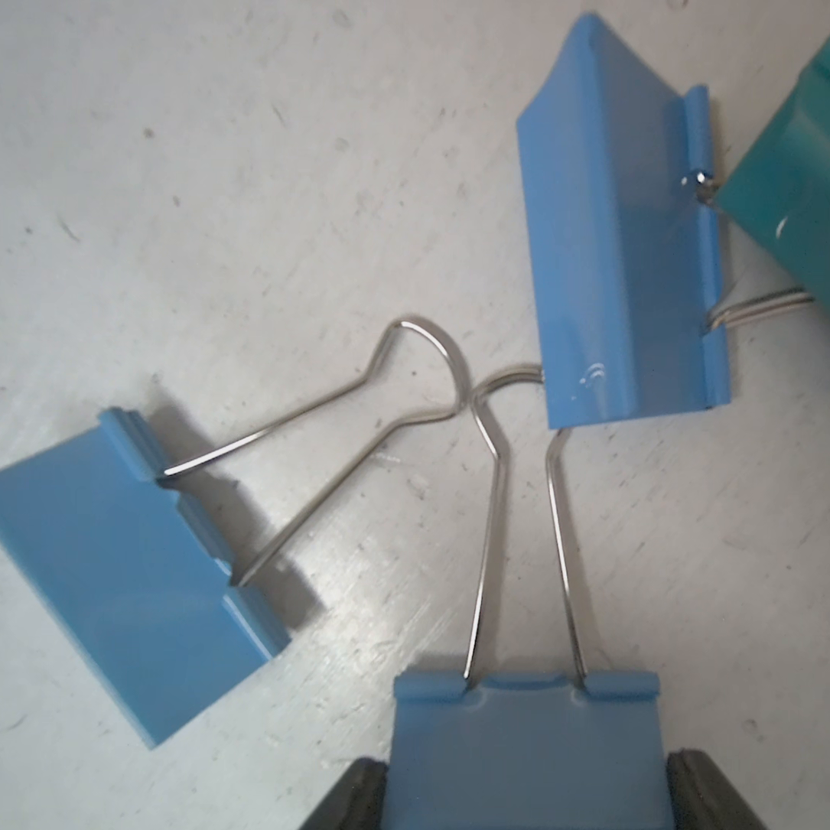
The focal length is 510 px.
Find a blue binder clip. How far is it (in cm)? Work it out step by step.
Location: (123, 556)
Endpoints: (57, 618), (444, 334)
Span in the image = √((444 - 57)² + (618 - 334)²) = 480 px
Physical span ≈ 8.0 cm
Distance from the camera = focal length × physical span / span in the image = 510 × 8.0 / 480 = 8.5 cm
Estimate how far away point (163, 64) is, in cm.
9.2
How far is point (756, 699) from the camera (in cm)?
10.3
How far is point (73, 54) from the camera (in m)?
0.092
